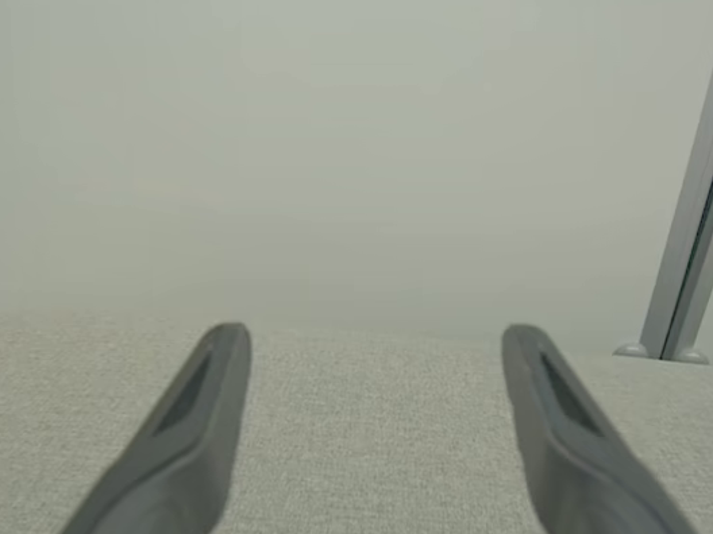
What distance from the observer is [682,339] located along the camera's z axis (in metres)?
0.762

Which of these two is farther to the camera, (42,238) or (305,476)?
(42,238)

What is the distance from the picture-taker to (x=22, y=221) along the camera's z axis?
0.825m

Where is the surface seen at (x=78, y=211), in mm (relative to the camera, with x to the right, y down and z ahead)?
(-328, -66, 808)

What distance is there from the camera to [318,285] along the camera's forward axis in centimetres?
79.8

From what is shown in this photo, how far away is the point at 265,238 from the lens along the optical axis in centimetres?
78.5

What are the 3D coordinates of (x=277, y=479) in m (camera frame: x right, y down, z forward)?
(-0.038, 0.102, 0.316)

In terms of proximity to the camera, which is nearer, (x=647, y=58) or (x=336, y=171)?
(x=647, y=58)

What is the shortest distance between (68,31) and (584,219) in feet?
1.937

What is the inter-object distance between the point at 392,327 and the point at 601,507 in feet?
2.398

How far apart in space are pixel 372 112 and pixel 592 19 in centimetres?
23.8

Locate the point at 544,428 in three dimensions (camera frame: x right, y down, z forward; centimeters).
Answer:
(2.4, 2.0, 8.1)

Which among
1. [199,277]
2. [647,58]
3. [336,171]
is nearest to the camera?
[647,58]

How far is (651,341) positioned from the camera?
762 millimetres

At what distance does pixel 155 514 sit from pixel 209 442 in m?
0.012

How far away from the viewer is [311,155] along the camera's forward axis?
742 mm

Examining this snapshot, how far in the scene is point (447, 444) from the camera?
1.142 feet

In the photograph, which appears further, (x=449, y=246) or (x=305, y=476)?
(x=449, y=246)

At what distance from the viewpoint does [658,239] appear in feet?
2.350

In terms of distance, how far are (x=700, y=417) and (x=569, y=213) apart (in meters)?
0.369

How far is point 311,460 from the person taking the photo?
33.1 cm

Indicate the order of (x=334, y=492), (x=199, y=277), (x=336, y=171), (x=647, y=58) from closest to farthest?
(x=334, y=492) < (x=647, y=58) < (x=336, y=171) < (x=199, y=277)

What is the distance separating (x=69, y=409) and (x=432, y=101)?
0.478 m
